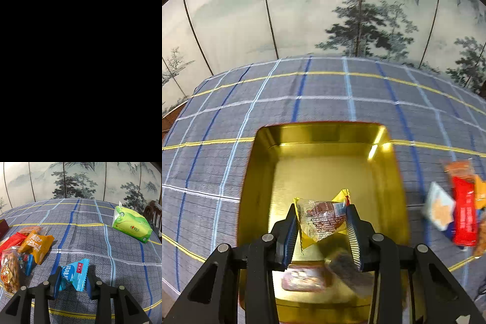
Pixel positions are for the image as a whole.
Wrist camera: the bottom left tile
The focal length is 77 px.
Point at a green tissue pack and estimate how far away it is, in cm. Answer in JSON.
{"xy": [132, 225], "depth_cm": 15.8}
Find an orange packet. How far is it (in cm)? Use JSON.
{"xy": [36, 246], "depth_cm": 12.9}
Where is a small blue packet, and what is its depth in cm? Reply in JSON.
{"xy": [26, 264], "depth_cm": 12.6}
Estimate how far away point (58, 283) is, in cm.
8.4
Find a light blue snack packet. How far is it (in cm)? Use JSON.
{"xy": [75, 274], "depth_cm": 9.5}
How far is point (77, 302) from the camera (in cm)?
9.3
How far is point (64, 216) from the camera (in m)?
0.254
